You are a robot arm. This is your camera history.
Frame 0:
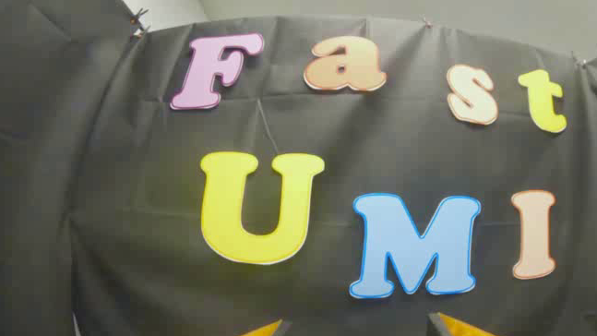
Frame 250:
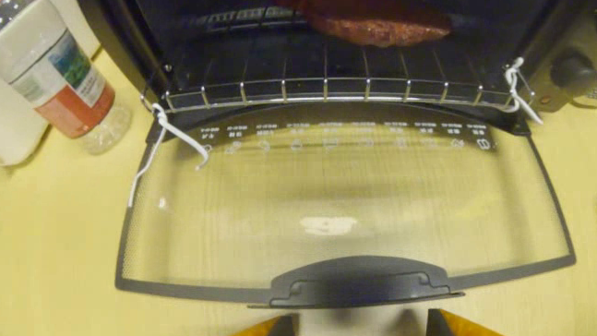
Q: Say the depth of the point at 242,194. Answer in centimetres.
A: 20.2
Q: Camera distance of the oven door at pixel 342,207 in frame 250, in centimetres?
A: 18.9
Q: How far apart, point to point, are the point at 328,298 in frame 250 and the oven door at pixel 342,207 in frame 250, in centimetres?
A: 6.7
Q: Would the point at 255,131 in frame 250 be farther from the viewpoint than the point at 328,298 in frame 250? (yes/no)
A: Yes
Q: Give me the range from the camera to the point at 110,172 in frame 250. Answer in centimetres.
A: 23.5
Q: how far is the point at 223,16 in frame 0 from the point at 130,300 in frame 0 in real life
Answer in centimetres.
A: 275.4
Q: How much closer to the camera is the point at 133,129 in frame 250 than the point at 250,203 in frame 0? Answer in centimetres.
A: 55.0
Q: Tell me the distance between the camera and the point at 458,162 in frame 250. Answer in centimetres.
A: 19.6
